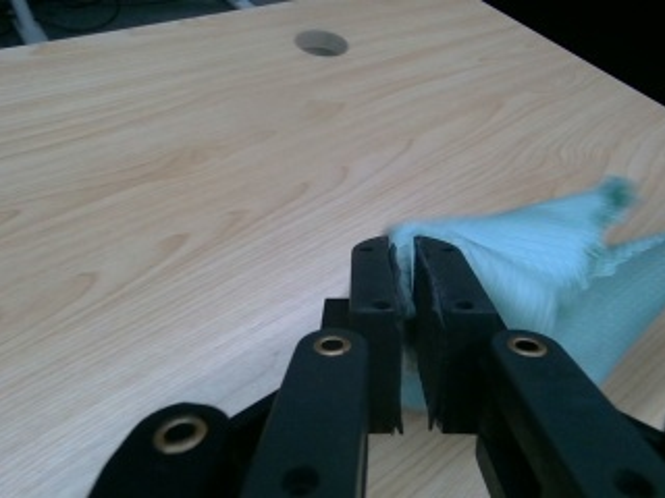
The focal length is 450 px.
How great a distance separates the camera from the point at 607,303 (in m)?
0.162

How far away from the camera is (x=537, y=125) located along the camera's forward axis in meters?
0.378

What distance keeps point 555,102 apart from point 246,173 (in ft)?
0.978

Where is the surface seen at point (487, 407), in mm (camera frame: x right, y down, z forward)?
(26, 27, 75)

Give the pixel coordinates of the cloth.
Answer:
[541,258]

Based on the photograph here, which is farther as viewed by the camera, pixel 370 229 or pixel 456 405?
pixel 370 229

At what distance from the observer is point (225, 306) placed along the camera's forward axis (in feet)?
0.773

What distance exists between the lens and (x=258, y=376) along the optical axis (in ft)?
0.700

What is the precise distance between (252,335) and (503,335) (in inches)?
6.70

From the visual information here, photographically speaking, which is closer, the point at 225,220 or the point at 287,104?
the point at 225,220

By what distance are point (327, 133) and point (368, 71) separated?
10.4 centimetres

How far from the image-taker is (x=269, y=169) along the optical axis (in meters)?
0.304

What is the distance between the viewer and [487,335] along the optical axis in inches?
3.05

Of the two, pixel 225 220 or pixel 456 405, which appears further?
pixel 225 220

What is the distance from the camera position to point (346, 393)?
0.062 metres

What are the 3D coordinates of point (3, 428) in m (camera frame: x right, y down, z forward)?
(-0.133, 0.073, 0.189)

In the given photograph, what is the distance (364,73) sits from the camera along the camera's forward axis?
1.304 feet
